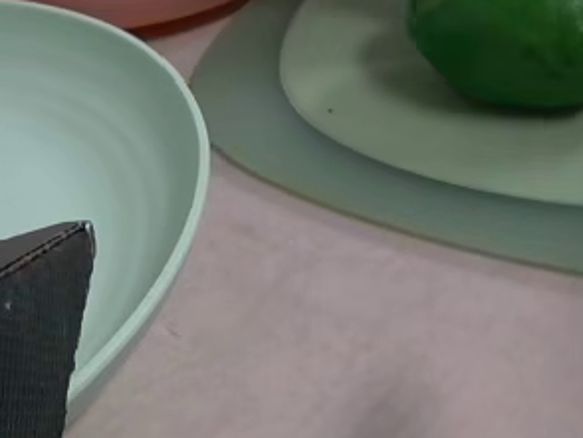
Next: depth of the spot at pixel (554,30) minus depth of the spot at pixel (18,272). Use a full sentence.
The spot at pixel (554,30) is more remote from the camera than the spot at pixel (18,272) by 11.7cm.

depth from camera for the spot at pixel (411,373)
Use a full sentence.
The camera is separated from the spot at pixel (411,373) by 15.7cm.

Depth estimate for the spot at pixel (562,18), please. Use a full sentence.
Measured from the camera, the spot at pixel (562,18) is 19.4cm away.

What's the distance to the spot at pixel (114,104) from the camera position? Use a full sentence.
By my estimate, the spot at pixel (114,104) is 21.2cm from the camera.

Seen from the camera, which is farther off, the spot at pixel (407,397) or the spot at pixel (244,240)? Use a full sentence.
Between the spot at pixel (407,397) and the spot at pixel (244,240), the greater distance from the camera belongs to the spot at pixel (244,240).

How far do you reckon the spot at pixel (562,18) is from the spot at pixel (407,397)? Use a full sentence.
The real-world distance between the spot at pixel (562,18) and the spot at pixel (407,397) is approximately 10.5cm.

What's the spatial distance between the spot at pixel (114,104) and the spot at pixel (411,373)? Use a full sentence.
The spot at pixel (114,104) and the spot at pixel (411,373) sit about 11.0cm from each other.

